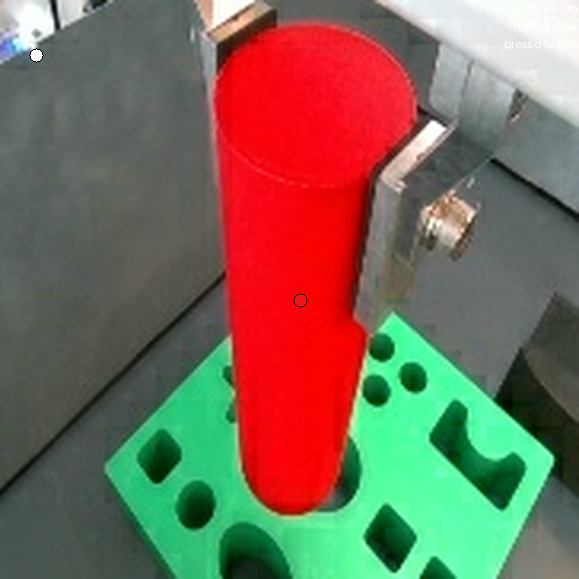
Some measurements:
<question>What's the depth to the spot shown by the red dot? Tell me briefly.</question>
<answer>13.8 cm, roughly.</answer>
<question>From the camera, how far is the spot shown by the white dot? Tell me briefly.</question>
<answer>Maybe 37.6 cm.</answer>
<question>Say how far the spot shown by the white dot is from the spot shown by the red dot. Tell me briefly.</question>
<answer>About 33.5 cm, straight-line.</answer>
